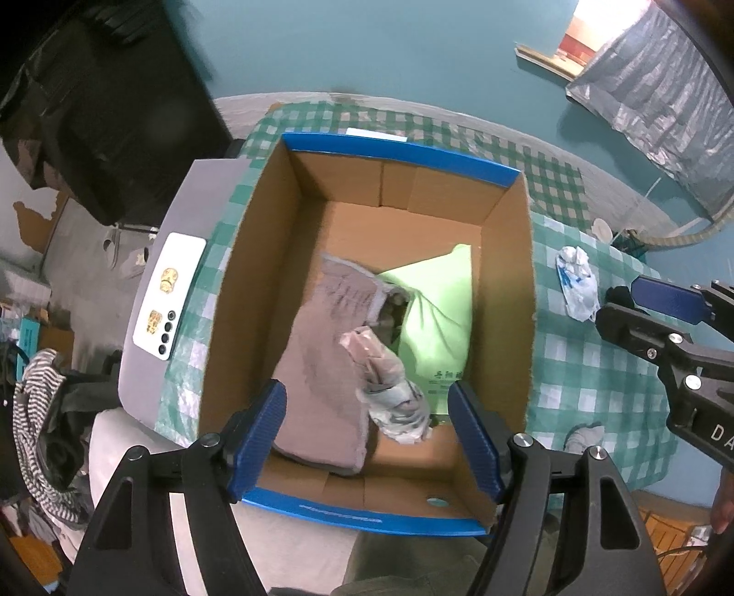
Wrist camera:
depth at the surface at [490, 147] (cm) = 71.8
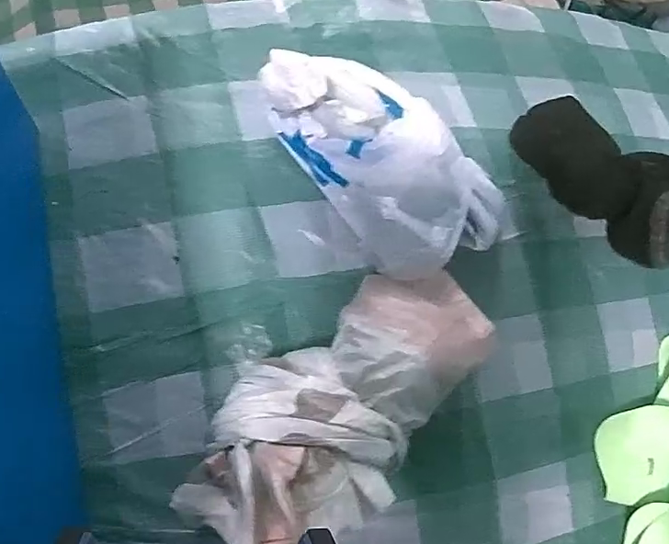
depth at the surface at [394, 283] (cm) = 19.0
